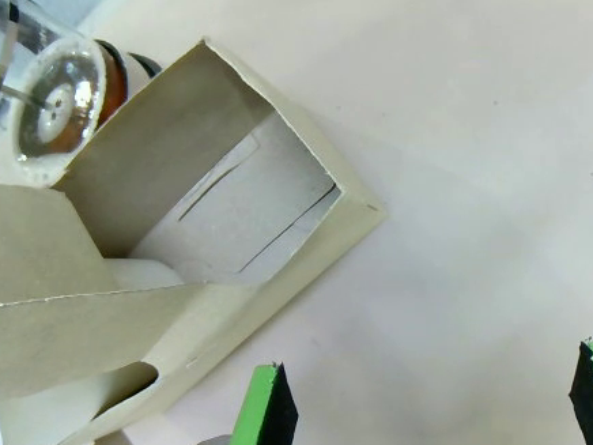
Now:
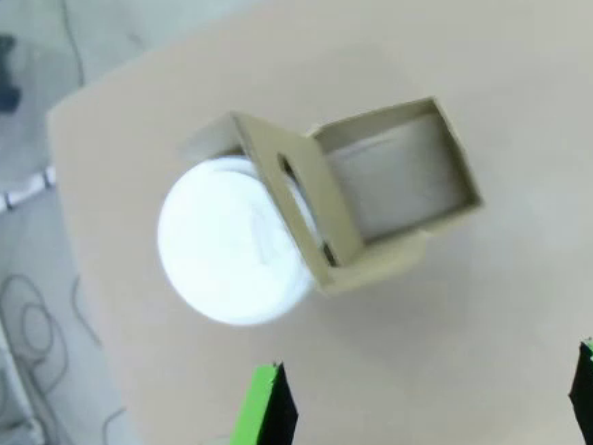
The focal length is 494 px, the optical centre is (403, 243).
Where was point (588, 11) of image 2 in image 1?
out of view
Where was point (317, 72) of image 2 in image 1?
hidden
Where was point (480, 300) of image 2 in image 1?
[454, 366]
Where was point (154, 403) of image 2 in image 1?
out of view
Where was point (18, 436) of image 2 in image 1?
out of view
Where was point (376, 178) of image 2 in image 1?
[233, 227]
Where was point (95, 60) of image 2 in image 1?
hidden
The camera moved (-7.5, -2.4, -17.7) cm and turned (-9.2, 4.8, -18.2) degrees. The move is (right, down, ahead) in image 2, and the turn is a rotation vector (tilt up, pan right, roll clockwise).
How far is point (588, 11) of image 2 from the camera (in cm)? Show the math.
Same point in image 1: out of view, so can't triangulate
Depth ≈ 39.3 cm
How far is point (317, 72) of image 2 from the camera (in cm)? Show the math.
Same point in image 1: hidden, so can't triangulate
Depth ≈ 41.4 cm
